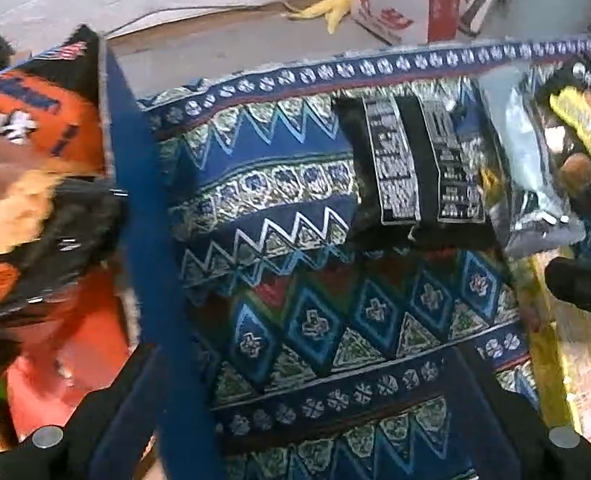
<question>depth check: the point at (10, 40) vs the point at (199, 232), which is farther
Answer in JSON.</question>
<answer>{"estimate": "point at (10, 40)"}</answer>
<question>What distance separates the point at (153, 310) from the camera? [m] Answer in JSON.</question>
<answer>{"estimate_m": 0.160}</answer>
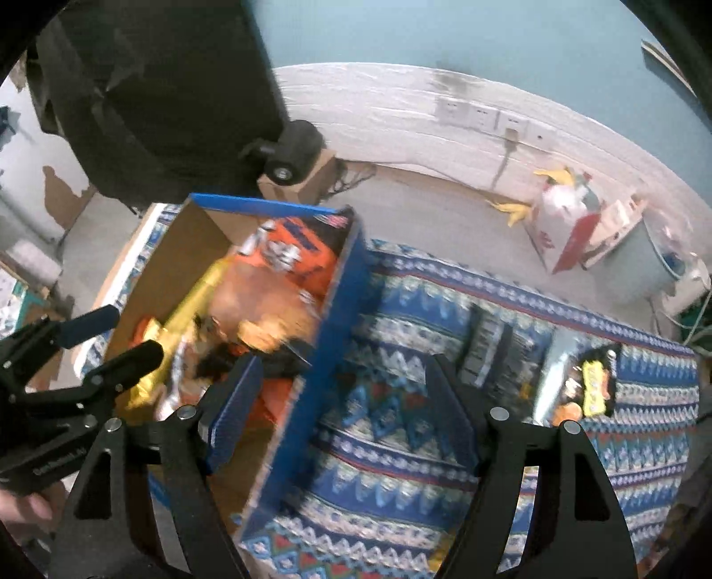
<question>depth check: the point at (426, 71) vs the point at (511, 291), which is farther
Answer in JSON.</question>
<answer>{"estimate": "point at (426, 71)"}</answer>
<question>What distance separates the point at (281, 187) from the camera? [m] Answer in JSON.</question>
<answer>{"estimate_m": 0.801}</answer>
